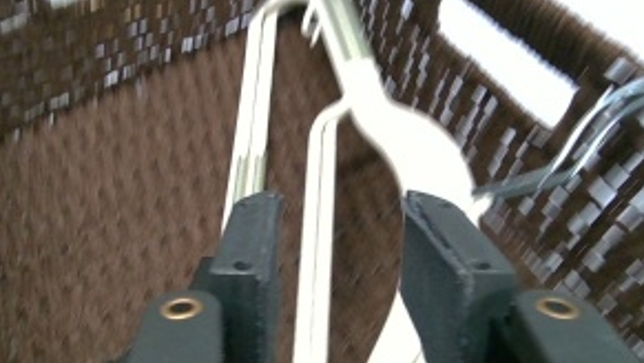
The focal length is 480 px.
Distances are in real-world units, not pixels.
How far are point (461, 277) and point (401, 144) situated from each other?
4.98 inches

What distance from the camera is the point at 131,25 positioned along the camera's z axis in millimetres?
305

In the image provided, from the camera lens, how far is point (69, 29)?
287 mm

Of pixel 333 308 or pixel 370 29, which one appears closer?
pixel 333 308

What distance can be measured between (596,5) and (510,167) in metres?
0.194

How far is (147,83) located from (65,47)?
0.055 metres

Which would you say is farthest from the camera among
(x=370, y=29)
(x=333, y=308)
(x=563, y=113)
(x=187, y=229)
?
(x=370, y=29)

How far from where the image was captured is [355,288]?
0.794 ft

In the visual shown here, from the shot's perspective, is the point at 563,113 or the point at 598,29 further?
the point at 563,113

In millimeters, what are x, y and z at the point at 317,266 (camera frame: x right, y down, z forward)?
(-2, 40, 226)

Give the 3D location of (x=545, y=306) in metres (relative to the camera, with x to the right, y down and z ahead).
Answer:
(0.032, 0.018, 0.071)

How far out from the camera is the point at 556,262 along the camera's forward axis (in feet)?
0.757

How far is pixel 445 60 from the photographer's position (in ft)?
0.793

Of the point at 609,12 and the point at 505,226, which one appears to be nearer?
the point at 505,226

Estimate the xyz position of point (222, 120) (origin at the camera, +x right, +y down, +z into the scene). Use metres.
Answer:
(-0.064, -0.039, 0.306)

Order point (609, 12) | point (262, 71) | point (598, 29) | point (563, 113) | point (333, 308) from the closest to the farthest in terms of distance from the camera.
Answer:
point (598, 29)
point (563, 113)
point (333, 308)
point (262, 71)
point (609, 12)

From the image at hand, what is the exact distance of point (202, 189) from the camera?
0.278 meters

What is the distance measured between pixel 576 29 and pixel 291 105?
17.6 cm

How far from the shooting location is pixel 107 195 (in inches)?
10.97

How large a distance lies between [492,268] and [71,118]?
1.026 ft

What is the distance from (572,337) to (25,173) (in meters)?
0.317

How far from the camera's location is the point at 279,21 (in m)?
0.350

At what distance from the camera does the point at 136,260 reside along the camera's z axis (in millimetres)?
255
